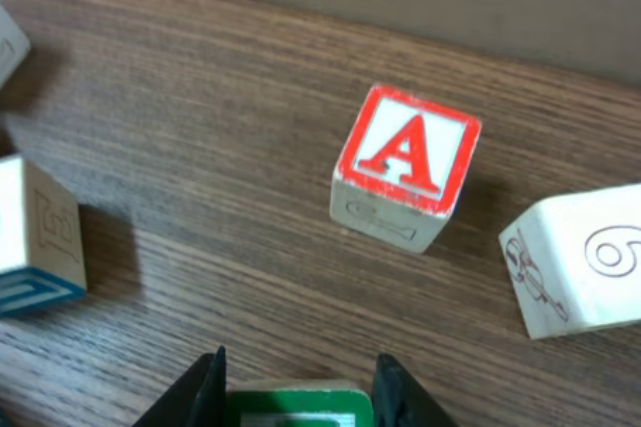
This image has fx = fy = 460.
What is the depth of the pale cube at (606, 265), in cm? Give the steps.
Actual size ≈ 3.0 cm
Endpoints: (593, 192), (617, 324)
Size in pixels = √((617 - 593)² + (324 - 192)²) = 134 px
Depth = focal length × actual size / size in pixels = 460 × 3.0 / 134 = 10.3 cm
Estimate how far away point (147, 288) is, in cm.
13.4
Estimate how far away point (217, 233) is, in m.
0.140
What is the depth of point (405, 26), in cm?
16.5
